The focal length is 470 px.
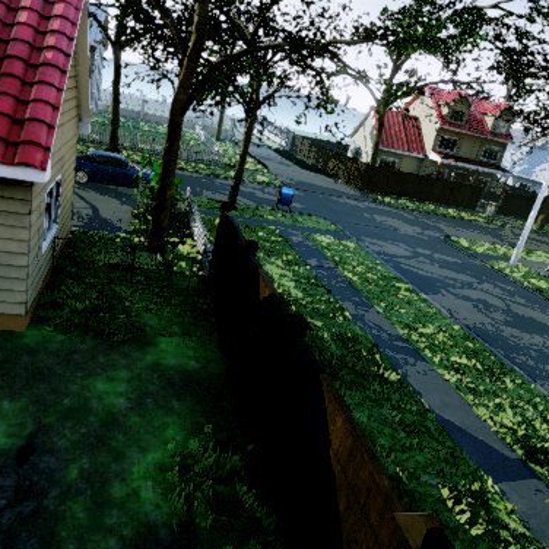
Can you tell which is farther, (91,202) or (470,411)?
(91,202)

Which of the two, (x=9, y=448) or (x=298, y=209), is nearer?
(x=9, y=448)

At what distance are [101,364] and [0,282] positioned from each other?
7.85 feet

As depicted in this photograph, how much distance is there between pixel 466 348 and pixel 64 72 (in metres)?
11.9

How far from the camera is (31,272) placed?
872cm

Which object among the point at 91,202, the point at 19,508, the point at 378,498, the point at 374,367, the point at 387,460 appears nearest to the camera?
the point at 378,498

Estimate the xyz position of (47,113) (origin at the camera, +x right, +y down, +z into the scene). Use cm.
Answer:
(-384, -273, 773)

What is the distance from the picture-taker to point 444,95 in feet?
145

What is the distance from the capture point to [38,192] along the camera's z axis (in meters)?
8.48

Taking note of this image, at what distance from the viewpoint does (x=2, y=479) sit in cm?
574

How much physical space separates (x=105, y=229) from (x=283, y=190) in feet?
36.0

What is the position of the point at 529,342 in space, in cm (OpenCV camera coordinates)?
(802, 213, 1504)

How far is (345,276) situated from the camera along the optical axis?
16646 mm

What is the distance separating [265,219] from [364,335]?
1086 cm

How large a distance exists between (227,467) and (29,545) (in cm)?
251

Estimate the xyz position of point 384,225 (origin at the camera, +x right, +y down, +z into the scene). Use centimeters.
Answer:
(637, -287, 2733)

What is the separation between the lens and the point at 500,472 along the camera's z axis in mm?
8437

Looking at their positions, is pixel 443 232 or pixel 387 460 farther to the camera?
pixel 443 232

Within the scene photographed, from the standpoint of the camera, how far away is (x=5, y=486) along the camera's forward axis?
223 inches

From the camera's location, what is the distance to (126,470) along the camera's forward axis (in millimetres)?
6266

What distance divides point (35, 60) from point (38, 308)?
4.84 m

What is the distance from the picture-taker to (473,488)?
7834mm

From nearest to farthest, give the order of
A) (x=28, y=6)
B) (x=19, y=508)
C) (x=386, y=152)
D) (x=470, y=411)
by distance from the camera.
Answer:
1. (x=19, y=508)
2. (x=28, y=6)
3. (x=470, y=411)
4. (x=386, y=152)
